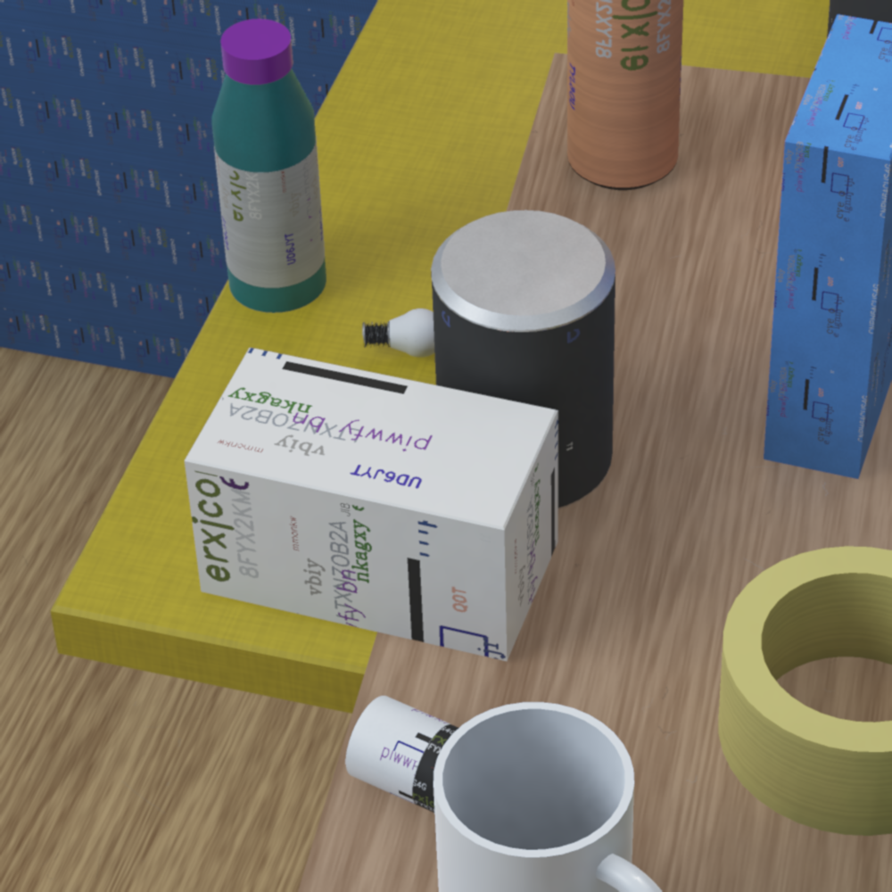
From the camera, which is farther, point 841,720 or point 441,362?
point 441,362

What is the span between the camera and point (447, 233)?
131.9 cm

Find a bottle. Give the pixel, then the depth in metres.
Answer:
(268,172), 1.226 metres

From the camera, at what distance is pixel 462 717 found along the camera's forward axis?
3.612 feet

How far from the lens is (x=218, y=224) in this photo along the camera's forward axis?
239.4cm

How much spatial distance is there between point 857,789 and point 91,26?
140.6 centimetres

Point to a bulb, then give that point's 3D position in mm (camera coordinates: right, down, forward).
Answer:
(404, 334), at (-18, -49, 1243)

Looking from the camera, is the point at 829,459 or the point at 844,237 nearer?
the point at 844,237

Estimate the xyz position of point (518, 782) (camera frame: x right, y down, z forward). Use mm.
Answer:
(26, 120, 1005)

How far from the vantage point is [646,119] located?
130.6 centimetres

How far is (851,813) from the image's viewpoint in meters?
1.04

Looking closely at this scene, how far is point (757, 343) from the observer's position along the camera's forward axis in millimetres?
1255

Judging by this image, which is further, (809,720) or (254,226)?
(254,226)

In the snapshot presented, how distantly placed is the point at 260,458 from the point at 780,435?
231 mm

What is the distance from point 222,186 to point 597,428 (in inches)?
8.29

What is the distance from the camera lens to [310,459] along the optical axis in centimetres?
110.0

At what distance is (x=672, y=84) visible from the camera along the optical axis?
4.276 feet

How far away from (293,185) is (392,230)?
0.318ft

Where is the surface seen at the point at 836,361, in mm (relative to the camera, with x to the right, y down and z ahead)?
(159, -34, 1150)
